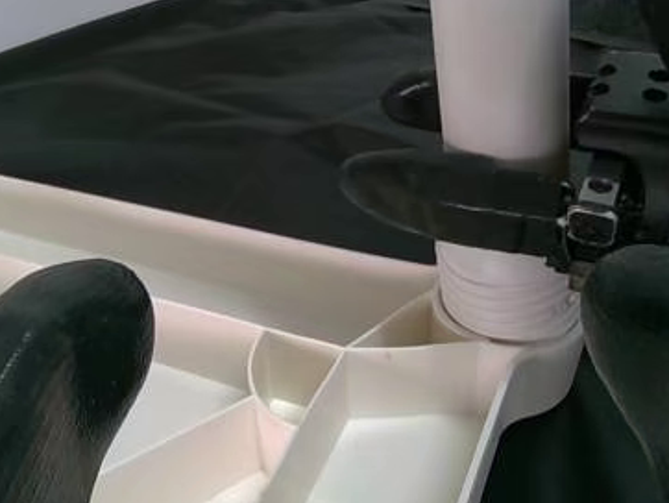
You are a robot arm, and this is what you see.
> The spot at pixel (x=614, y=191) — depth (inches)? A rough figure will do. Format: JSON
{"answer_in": 7}
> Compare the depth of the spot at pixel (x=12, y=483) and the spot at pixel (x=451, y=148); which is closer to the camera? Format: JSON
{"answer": "spot at pixel (x=12, y=483)"}
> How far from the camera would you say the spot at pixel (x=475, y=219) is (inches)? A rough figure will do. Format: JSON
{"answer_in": 8}
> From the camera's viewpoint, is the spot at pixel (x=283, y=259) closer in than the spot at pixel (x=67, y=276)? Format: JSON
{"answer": false}
